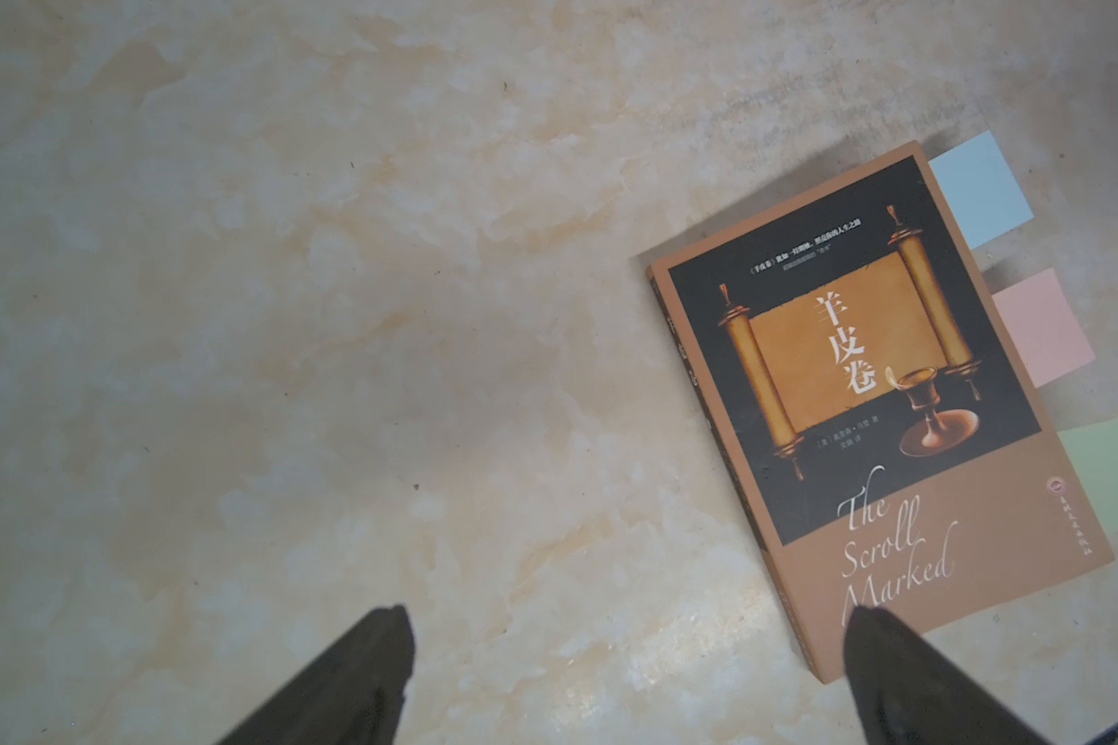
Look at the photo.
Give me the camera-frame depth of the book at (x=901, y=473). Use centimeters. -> 21.6 centimeters
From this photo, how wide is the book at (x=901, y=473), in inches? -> 5.7 inches
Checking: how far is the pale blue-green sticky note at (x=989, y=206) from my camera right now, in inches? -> 9.6 inches
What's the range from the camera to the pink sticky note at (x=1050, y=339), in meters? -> 0.259 meters
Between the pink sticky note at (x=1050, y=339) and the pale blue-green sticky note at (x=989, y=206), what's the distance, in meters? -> 0.081 meters
